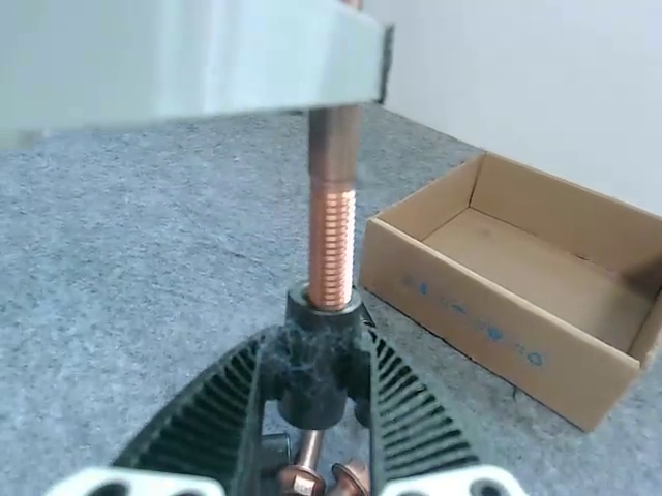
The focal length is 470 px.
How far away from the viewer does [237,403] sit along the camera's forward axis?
9.4 centimetres

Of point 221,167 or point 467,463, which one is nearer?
point 467,463

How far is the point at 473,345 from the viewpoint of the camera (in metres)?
0.253

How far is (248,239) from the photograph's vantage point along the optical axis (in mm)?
333

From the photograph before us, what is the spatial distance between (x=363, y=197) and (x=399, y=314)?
0.453 ft

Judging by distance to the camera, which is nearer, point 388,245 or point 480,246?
point 388,245

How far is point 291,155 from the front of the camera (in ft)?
1.466

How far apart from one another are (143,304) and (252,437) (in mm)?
210

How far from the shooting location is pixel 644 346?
0.757ft

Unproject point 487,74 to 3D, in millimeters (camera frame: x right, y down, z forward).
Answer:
(142, -171, 461)

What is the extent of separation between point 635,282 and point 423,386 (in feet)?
0.958

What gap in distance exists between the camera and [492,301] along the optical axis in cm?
23.1

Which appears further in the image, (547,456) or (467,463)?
(547,456)

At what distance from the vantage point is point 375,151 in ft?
1.536

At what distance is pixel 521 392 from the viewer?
0.807ft

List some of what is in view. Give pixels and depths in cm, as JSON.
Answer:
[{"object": "sleeve", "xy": [322, 357], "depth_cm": 10.7}]

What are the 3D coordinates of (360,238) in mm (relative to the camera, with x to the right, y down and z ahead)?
(13, -8, 346)

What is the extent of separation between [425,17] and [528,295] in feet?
1.054
